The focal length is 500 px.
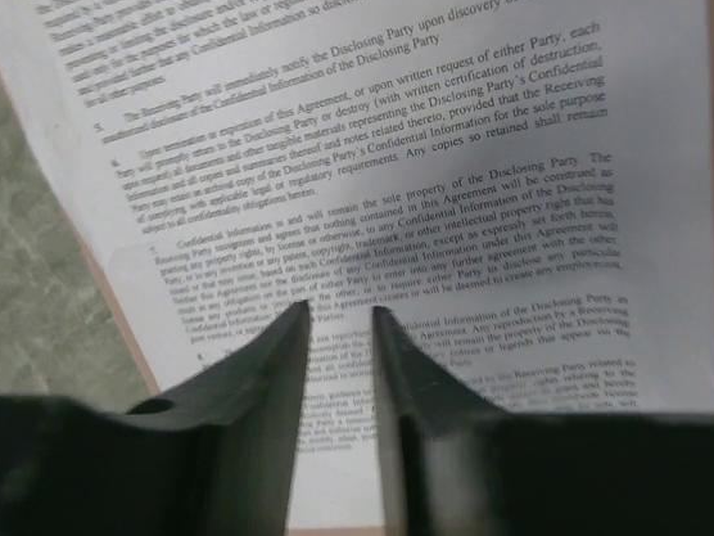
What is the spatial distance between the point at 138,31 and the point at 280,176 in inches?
2.50

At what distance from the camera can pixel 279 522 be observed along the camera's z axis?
0.105 m

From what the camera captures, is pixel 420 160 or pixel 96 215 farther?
pixel 96 215

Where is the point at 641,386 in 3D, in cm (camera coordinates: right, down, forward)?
(9.7, 4.0, 17.1)

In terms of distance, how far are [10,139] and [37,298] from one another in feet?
0.224

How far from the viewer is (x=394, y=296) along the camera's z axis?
177 millimetres

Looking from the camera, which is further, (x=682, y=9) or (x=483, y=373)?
(x=483, y=373)

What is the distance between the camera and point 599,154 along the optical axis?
0.470 ft

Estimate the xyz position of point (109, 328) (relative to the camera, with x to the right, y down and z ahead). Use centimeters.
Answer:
(-10.4, 2.5, 21.2)

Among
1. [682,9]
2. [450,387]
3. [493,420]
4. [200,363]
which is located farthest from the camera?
[200,363]

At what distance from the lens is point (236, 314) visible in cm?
19.5

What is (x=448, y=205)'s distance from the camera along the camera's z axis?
6.28 inches

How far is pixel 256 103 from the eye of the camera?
159 millimetres

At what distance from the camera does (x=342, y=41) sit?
146 millimetres

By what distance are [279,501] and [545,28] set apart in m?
0.135

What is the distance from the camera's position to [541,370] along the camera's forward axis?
0.177 m

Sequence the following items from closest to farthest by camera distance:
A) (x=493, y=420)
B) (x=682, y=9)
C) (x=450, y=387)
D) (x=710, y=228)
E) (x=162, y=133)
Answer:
(x=493, y=420)
(x=450, y=387)
(x=682, y=9)
(x=710, y=228)
(x=162, y=133)

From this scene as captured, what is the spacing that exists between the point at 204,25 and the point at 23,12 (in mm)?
64

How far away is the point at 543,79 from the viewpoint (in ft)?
0.455

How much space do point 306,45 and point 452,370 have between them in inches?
4.77

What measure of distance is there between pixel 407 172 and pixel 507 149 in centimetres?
3.1

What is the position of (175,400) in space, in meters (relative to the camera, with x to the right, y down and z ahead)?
(-0.028, 0.020, 0.078)

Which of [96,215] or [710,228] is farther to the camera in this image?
[96,215]
